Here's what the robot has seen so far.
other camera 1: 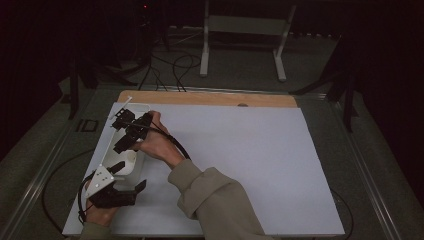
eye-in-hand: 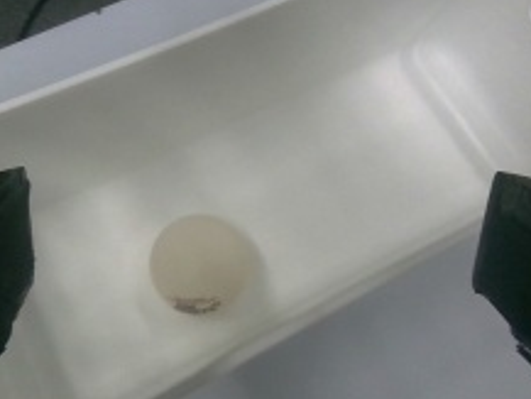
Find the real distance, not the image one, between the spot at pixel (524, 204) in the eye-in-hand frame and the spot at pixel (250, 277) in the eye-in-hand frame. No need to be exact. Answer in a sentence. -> I'd say 17 centimeters.
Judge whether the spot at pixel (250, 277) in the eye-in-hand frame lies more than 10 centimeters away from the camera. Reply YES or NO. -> YES
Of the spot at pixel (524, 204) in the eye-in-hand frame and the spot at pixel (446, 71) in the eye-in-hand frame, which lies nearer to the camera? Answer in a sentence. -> That's the spot at pixel (524, 204) in the eye-in-hand frame.
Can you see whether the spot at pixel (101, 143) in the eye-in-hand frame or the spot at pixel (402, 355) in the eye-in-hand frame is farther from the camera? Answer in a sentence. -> The spot at pixel (402, 355) in the eye-in-hand frame is further.
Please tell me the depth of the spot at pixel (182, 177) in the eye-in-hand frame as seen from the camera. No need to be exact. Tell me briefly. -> 25 centimeters, roughly.
